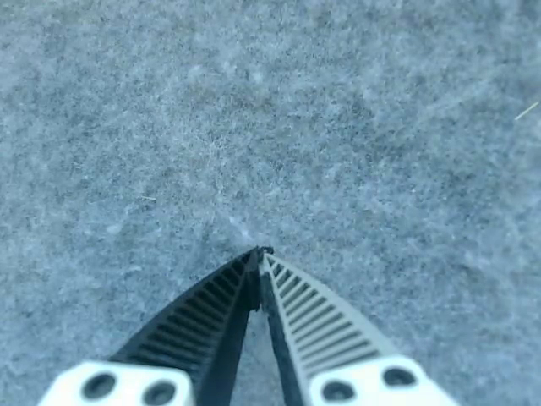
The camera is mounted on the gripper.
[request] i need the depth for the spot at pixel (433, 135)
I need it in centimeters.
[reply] 12.9 cm or so.
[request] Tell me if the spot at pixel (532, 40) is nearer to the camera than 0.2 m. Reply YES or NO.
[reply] YES
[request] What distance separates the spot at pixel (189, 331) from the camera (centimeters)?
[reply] The depth is 9.2 cm.
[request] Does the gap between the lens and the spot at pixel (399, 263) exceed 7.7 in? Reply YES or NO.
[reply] NO
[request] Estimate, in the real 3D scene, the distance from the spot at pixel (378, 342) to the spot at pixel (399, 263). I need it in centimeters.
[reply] Roughly 5.0 cm in a straight line.
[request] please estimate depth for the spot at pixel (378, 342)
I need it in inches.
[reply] Maybe 3.3 in.
